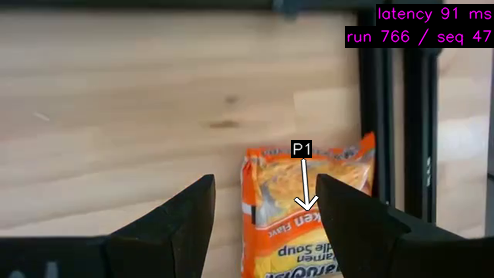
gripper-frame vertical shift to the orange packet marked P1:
down: 0.061 m
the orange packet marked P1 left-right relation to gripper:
right
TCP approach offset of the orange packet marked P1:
0.067 m
